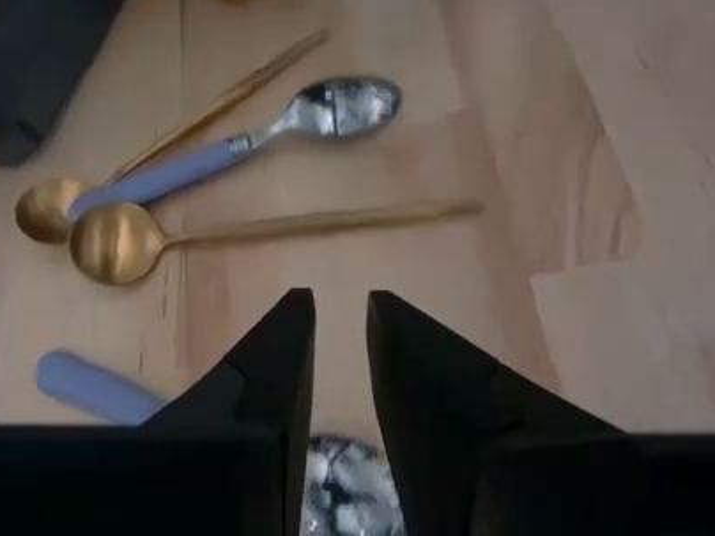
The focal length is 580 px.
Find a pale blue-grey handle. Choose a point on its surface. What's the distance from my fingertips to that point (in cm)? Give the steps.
Where the fingertips would meet: pixel (348, 323), depth ~ 11.0 cm
Pale blue-grey handle: pixel (156, 181), depth ~ 25.8 cm
Ahead = object depth - fingertip depth = 25.8 - 11.0 = 14.8 cm
Right of the fingertips ~ -7.3 cm
Down from the fingertips ~ -3.8 cm
Straight-line distance = sqrt(ahead**2 + right**2 + down**2) = sqrt(14.8**2 + (-7.3)**2 + (-3.8)**2) = 16.9 cm
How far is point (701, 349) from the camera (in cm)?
19.0
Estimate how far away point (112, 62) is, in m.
0.309
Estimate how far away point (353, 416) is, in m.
0.206
